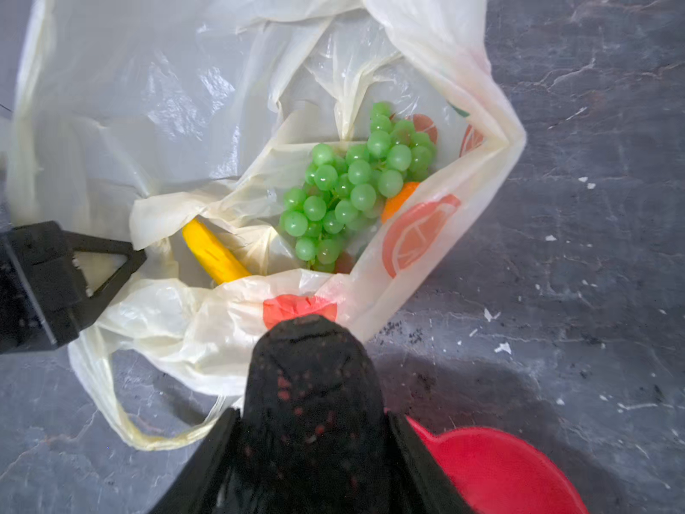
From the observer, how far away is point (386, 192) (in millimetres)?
224

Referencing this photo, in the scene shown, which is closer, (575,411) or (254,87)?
(575,411)

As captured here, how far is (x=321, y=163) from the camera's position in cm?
23.3

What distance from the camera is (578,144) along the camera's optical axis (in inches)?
10.22

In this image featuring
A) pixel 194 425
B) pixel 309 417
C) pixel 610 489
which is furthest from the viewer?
pixel 194 425

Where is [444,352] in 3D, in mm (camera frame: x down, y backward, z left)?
(71, -238, -79)

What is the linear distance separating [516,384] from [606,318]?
0.259 ft

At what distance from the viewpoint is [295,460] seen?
6.6 cm

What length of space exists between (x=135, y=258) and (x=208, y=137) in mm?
118

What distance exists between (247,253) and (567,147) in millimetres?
288

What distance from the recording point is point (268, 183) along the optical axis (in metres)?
0.25

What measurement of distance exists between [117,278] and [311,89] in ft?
0.75

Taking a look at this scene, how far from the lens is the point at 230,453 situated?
6.9 centimetres

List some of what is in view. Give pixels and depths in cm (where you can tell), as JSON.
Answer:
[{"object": "yellow banana", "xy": [212, 254], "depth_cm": 24.4}, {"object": "red flower-shaped plate", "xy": [512, 471], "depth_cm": 18.3}, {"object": "dark avocado", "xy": [312, 391]}]

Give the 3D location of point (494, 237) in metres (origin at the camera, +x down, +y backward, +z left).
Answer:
(-0.015, -0.252, -0.125)

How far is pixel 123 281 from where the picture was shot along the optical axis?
0.710 feet

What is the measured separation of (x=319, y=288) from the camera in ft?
0.71

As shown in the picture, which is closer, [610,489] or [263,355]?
[263,355]
